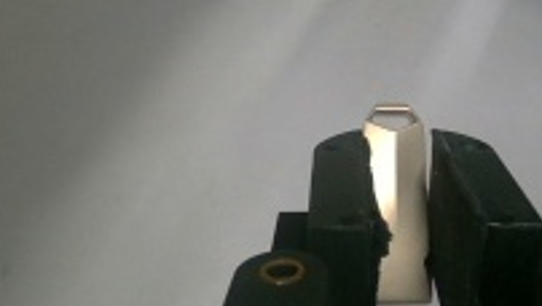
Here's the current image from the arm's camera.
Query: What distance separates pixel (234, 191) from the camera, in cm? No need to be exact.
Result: 18 cm.
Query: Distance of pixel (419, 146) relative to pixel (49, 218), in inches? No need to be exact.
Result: My estimate is 4 in.
